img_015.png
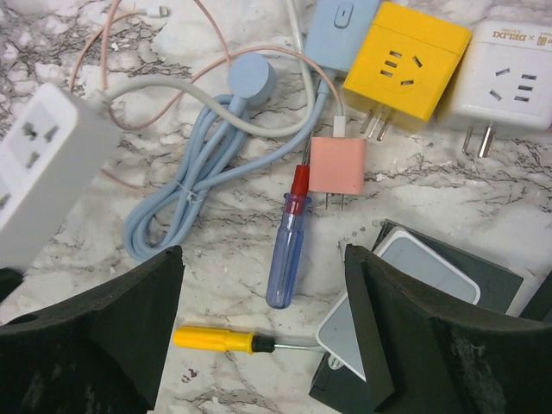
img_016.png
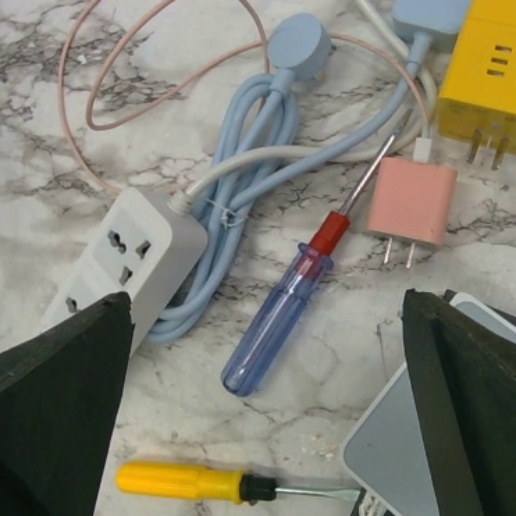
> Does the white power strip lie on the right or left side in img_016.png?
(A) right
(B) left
(B) left
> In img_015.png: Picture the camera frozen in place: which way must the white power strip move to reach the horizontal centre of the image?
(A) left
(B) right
(B) right
